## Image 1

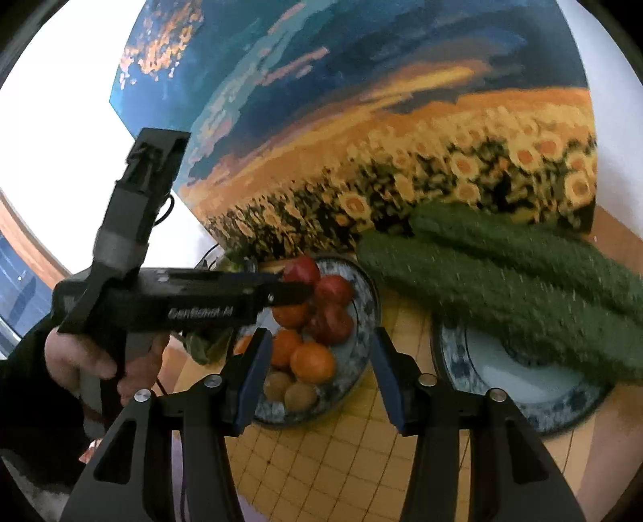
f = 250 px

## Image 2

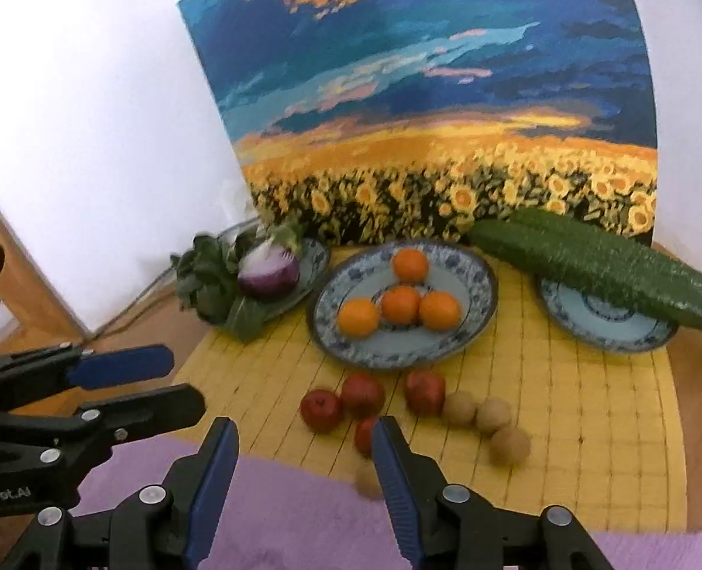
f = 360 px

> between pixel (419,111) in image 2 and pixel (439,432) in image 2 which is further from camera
Pixel (419,111) in image 2.
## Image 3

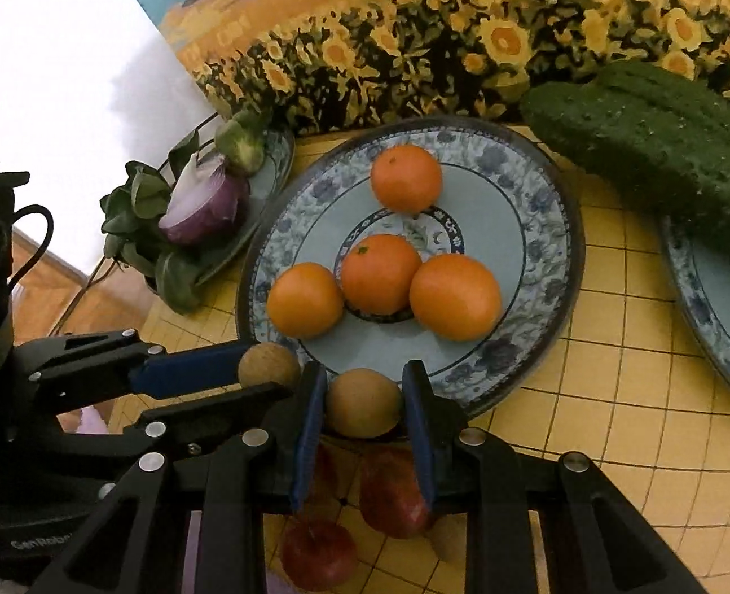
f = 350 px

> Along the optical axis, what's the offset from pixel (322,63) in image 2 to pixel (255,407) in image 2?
Approximately -4.7 cm.
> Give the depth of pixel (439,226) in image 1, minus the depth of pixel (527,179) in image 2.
-17.0 cm.
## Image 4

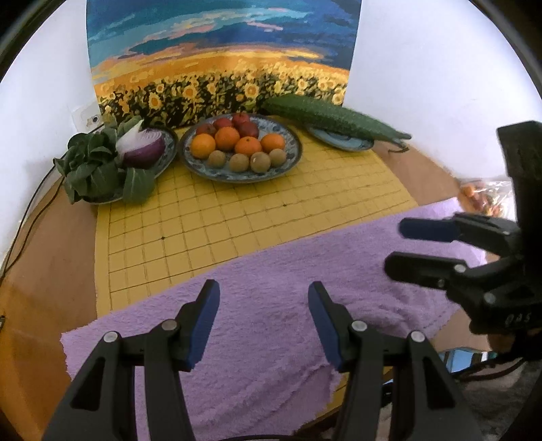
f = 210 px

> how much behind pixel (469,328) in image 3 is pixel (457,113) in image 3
Approximately 7.8 cm.
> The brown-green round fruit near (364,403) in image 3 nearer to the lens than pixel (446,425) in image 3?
No.
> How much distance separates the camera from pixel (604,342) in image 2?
Approximately 22.5 cm.
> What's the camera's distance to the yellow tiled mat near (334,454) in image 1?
Approximately 13.9 cm.
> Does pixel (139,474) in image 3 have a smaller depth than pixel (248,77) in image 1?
Yes.
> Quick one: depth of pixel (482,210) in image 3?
Approximately 15.6 cm.
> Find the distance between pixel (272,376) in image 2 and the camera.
Approximately 30.8 cm.
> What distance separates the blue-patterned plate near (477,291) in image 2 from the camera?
Approximately 31.0 cm.
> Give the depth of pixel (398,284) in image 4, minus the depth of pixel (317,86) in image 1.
4.4 cm.
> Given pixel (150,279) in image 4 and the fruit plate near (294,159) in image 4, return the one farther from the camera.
The fruit plate near (294,159) in image 4.
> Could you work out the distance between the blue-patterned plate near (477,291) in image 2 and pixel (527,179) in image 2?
Approximately 13.1 cm.
